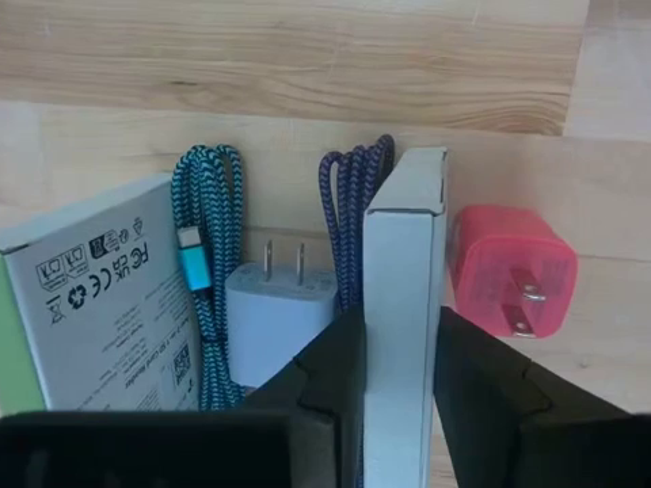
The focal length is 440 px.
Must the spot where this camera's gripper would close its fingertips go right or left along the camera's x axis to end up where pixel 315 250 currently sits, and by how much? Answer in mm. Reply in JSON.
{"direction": "left", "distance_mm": 22}

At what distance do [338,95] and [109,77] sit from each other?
0.089 m

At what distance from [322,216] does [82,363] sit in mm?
94

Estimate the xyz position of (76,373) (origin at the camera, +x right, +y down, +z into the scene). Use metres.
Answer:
(-0.070, 0.036, 0.127)

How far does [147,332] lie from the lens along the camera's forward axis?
16.0cm

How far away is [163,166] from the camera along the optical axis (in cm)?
18.1

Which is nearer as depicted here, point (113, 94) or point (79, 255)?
point (79, 255)

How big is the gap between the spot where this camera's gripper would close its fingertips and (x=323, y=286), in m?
0.064

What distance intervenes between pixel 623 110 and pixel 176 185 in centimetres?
16.2

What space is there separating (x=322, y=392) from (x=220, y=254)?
117 millimetres

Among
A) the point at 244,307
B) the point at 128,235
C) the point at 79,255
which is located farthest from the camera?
the point at 244,307

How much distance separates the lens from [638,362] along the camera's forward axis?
0.570ft

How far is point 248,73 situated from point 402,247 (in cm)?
10.8

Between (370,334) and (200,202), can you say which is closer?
(370,334)

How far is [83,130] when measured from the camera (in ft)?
0.597

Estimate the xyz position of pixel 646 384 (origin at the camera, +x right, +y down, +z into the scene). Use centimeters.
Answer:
(13.7, 6.0, 17.6)

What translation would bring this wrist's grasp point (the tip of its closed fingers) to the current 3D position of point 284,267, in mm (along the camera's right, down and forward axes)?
(-35, -9, 74)

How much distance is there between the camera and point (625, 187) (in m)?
0.152

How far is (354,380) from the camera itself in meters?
0.072

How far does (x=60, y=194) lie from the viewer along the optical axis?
0.638 ft

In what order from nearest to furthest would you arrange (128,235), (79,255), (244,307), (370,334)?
(370,334) < (79,255) < (128,235) < (244,307)

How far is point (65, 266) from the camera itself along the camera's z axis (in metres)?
0.121

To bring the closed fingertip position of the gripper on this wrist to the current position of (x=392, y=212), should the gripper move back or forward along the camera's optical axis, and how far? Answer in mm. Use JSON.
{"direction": "back", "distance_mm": 23}

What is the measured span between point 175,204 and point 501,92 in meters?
0.126

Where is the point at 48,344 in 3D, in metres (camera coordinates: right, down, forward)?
(-0.071, 0.026, 0.116)

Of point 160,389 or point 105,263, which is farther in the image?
point 160,389

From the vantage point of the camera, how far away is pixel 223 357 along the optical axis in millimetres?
190
